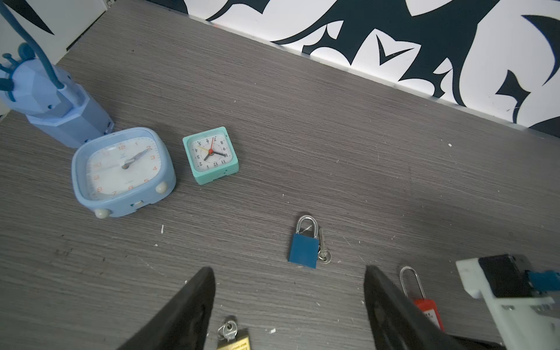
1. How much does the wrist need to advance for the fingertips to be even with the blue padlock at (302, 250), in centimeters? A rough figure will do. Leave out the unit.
12
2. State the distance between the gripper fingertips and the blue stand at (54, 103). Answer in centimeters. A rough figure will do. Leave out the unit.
29
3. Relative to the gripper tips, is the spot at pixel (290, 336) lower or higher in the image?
lower
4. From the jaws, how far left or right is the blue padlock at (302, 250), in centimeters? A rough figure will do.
right: 2
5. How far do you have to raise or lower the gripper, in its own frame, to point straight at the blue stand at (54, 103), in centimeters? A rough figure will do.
up: 5
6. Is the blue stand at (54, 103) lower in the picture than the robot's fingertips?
no
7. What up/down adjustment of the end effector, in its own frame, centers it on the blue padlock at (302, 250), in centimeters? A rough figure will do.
down: 12
